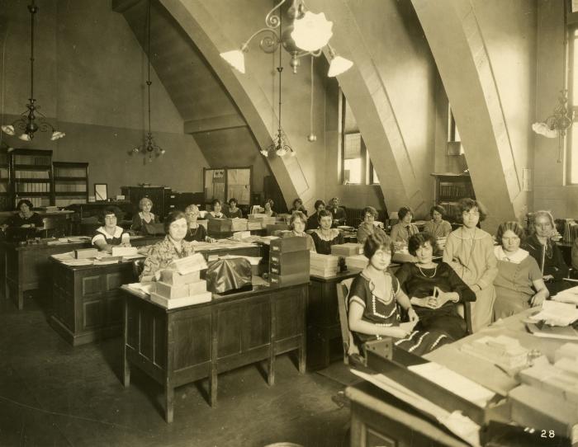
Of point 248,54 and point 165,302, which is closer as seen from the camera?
point 165,302

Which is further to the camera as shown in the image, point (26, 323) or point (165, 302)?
point (26, 323)

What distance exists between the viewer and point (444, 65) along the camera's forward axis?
27.4 ft

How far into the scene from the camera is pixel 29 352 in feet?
16.3

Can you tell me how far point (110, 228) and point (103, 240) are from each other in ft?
1.11

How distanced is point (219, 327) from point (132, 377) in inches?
45.6

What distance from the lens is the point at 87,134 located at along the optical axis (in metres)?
14.4

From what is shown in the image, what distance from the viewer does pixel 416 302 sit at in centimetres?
394

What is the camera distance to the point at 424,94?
1102 centimetres

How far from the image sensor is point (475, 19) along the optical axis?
7902mm

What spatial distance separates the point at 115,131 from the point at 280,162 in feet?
18.4

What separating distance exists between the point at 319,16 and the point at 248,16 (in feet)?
28.0

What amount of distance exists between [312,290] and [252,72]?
28.1 feet

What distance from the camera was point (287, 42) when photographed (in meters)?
3.67

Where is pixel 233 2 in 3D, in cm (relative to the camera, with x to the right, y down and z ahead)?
(-125, -498, 1087)

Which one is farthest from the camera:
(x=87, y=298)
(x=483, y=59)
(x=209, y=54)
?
(x=209, y=54)

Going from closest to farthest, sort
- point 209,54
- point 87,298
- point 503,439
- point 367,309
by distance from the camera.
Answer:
point 503,439 → point 367,309 → point 87,298 → point 209,54

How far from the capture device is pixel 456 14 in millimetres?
7602

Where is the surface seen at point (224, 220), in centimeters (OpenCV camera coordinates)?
(-122, -5, 909)

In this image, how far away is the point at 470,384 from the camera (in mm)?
1877

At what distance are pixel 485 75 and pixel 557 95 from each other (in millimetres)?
1989

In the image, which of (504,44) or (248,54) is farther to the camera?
(248,54)

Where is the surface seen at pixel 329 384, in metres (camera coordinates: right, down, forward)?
(0.35, 1.42, 4.25)
